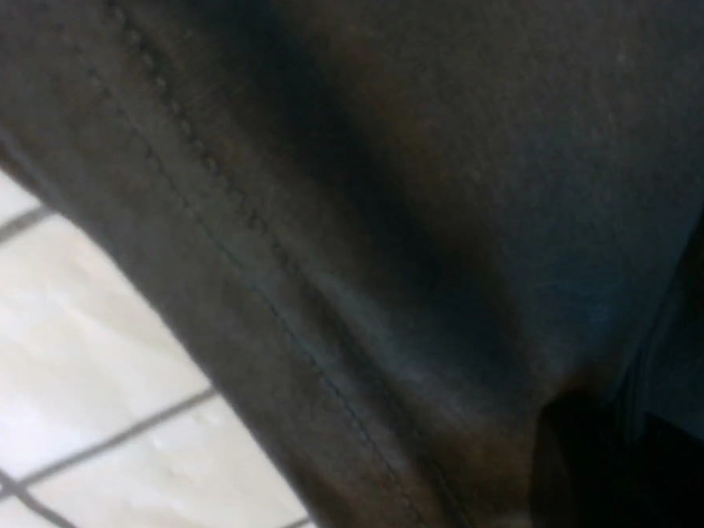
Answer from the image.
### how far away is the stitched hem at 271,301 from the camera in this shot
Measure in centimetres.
The camera is 10.0 centimetres from the stitched hem at 271,301.

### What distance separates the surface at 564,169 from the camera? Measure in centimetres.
I'd say 9.8 centimetres.

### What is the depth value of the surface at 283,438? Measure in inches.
I'd estimate 4.5 inches.

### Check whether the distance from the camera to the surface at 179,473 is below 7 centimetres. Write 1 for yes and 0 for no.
0

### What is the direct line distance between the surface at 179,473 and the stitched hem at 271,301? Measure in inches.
Around 1.8 inches, point to point.

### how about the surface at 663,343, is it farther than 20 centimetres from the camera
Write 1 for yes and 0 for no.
0

